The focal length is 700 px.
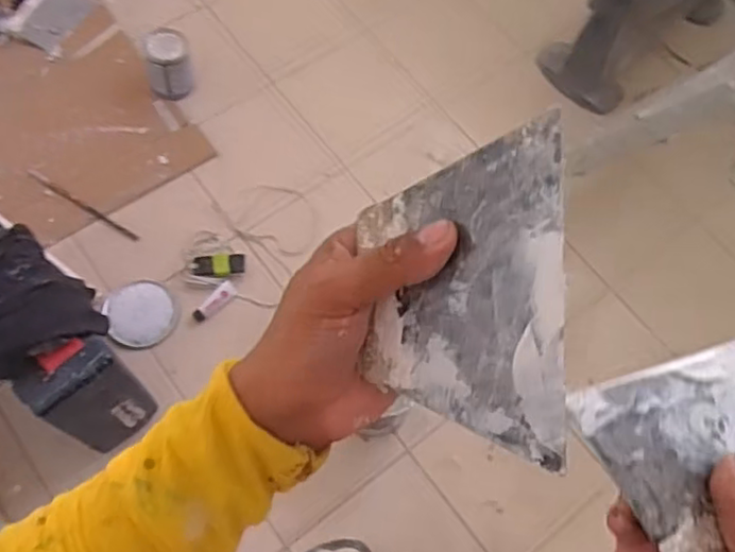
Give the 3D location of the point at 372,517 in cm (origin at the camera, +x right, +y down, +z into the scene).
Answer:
(1.0, 50.4, 145.6)

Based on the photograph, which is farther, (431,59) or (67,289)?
(431,59)

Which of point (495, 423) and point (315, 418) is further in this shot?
point (315, 418)

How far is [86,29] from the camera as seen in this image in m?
1.988

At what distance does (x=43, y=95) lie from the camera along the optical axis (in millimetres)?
1892

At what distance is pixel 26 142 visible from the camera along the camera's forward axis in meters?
1.799

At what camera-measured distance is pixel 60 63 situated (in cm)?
193.8

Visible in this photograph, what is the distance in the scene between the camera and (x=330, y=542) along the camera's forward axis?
1.419 m

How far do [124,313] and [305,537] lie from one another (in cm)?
65.2

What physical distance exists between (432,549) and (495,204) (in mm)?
1257

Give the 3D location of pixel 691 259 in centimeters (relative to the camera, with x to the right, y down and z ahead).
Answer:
(93.3, -4.7, 201.1)

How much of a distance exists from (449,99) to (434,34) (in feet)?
0.811

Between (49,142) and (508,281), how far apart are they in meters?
1.779

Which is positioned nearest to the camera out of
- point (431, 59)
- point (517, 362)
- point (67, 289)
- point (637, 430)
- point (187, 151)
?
point (517, 362)

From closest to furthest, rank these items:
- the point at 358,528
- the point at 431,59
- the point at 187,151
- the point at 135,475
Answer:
the point at 135,475 → the point at 358,528 → the point at 187,151 → the point at 431,59

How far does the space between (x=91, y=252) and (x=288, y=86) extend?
704 millimetres

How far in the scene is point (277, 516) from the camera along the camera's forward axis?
1.425m

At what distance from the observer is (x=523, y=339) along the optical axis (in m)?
0.288

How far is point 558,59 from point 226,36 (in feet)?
3.153

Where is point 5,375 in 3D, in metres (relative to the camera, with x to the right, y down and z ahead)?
(-0.567, 0.156, 1.089)

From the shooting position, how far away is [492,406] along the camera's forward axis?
296 millimetres

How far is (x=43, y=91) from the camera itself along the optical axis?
1899 millimetres

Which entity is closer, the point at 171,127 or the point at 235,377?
the point at 235,377
